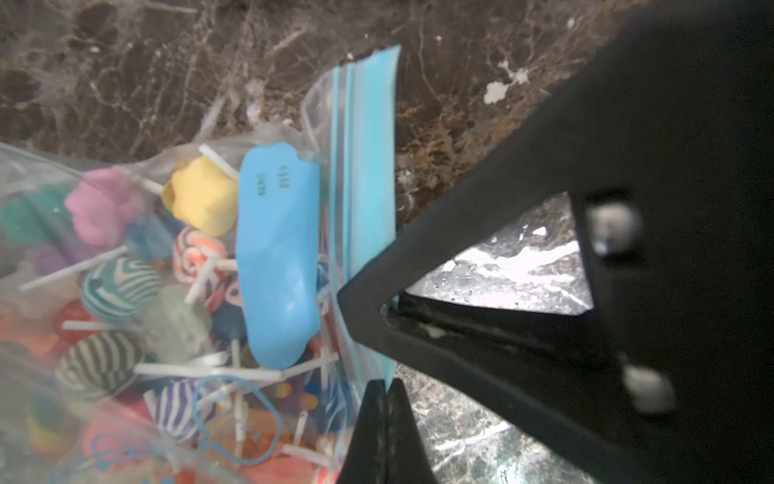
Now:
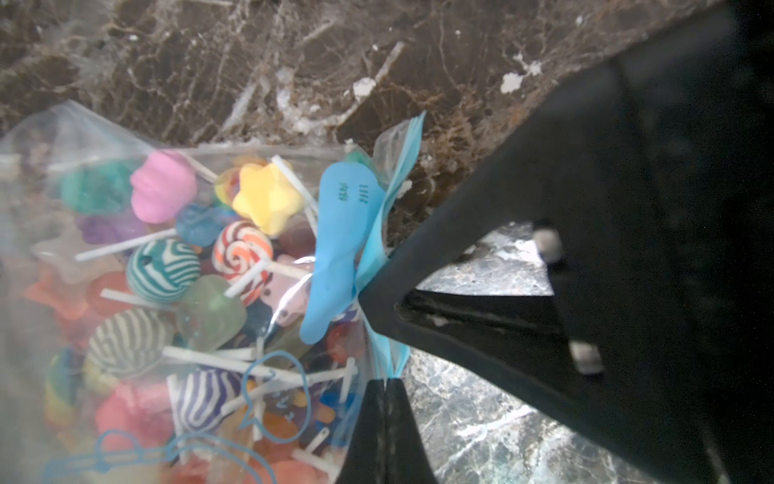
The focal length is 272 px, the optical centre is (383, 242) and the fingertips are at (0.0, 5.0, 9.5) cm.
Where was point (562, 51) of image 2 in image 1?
[551, 57]
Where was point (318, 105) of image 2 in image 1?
[290, 118]
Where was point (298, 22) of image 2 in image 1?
[267, 30]
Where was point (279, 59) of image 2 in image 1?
[248, 71]
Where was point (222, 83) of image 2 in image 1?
[189, 96]
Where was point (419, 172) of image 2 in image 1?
[397, 188]
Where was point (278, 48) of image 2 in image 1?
[247, 59]
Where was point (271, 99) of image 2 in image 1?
[240, 113]
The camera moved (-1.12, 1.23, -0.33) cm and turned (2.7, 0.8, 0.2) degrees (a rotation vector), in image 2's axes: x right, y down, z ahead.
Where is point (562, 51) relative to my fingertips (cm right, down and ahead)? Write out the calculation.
Match in image 1: (551, 57)
Lens distortion: small
With the camera's turn undone = (551, 57) rotated by (-2.7, -0.8, -0.2) degrees = (540, 76)
Shift in y = 76 - 51 = 25 px
Pixels from centre = 76 - 242 = -166 px
Depth = (focal length * move down - pixels from centre * move ahead) / shift = (272 * 1.23 - (-166) * (-0.33)) / 25 = (334.56 - 54.78) / 25 = 279.78 / 25 = 11.2 cm
Right of the camera: about 7.4 cm
Down from the camera: about -7.4 cm
Offset = (right, down, depth) - fingertips = (7.4, -7.4, 11.2) - (0.0, 5.0, 9.5) = (7.4, -12.4, 1.7) cm
Would closing now pinch that exact spot? no
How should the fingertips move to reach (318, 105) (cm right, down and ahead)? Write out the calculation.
Match in image 1: (290, 118)
Lens distortion: small
With the camera's turn undone = (290, 118) rotated by (-2.7, -0.8, -0.2) degrees = (287, 133)
Shift in x = 287 - 318 = -31 px
Pixels from centre = 287 - 383 = -96 px
Depth = (focal length * move right - pixels from centre * move ahead) / shift = (272 * (-1.12) - (-96) * (-0.33)) / (-31) = (-304.64 - 31.68) / (-31) = -336.32 / (-31) = 10.8 cm
Right of the camera: about -2.6 cm
Down from the camera: about -5.2 cm
Offset = (right, down, depth) - fingertips = (-2.6, -5.2, 10.8) - (0.0, 5.0, 9.5) = (-2.6, -10.2, 1.3) cm
Would closing now pinch that exact spot? no
